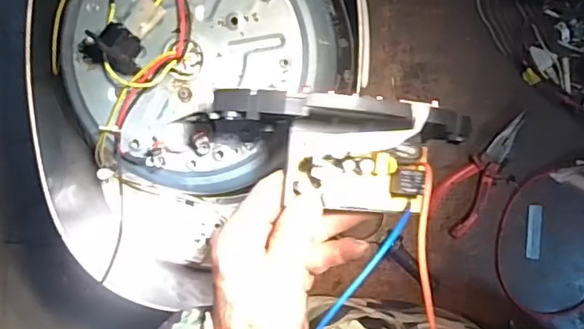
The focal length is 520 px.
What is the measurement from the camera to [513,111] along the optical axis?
53.2 centimetres

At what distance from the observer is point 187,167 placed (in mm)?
391

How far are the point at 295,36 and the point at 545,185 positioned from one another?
0.325 metres

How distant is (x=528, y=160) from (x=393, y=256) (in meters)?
0.172

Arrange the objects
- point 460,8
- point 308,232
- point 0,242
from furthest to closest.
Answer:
point 0,242 → point 460,8 → point 308,232

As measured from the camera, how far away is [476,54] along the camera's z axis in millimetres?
531

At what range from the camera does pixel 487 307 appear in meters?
0.551

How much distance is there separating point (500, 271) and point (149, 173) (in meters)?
0.379

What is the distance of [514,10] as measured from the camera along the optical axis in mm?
517

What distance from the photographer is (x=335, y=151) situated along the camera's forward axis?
1.031 feet

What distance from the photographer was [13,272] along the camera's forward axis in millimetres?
1309

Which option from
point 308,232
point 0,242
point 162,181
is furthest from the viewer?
point 0,242

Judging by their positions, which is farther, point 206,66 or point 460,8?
point 460,8

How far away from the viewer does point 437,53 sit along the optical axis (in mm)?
535

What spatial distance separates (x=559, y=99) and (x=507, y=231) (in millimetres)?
145

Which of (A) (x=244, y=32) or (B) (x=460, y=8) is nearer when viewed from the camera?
(A) (x=244, y=32)

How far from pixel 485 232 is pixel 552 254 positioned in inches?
2.81

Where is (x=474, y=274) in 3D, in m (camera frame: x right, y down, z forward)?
(0.196, 0.117, 0.553)

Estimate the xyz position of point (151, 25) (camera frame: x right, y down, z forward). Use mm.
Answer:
(-98, -96, 358)

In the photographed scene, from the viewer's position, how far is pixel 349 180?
32.0cm

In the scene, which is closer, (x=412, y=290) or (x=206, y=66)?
(x=206, y=66)

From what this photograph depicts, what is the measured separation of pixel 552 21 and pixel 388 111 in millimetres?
331

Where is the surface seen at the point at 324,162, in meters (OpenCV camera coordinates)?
(0.020, -0.001, 0.316)
